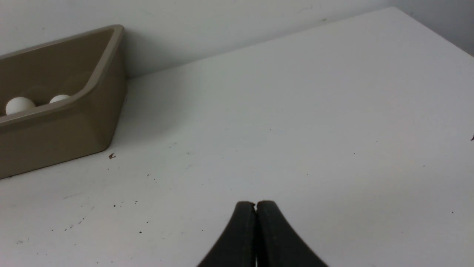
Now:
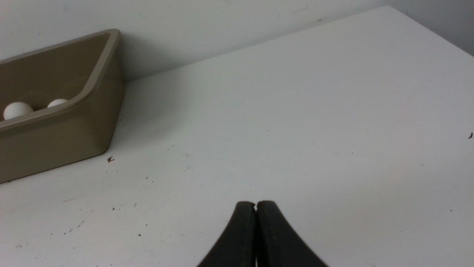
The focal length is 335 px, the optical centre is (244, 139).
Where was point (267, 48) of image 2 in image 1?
[271, 47]
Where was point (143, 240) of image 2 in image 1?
[143, 237]
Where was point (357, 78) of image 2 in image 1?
[361, 78]
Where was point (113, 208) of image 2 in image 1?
[114, 205]
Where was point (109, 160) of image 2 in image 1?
[110, 157]
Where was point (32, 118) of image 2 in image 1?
[34, 113]
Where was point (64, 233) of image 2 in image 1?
[64, 229]
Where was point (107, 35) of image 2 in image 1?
[111, 30]
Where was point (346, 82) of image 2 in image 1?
[350, 82]
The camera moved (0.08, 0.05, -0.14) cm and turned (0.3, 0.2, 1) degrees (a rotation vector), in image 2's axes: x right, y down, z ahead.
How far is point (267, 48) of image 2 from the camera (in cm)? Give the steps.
Same point in image 1: (271, 47)
Lens distortion: small
Corrected for the turn = (271, 47) rotated by (-0.3, -0.2, -1) degrees = (268, 48)
Shift in x = 268 - 267 = 1 px, too small to triangulate
Depth by eye ≈ 54.4 cm
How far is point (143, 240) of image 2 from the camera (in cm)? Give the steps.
Same point in image 1: (143, 237)
Lens distortion: small
Corrected for the turn = (143, 237) rotated by (-0.3, -0.2, -1) degrees = (143, 241)
Shift in y = 241 - 240 = 1 px, too small to triangulate
Depth by eye ≈ 30.7 cm
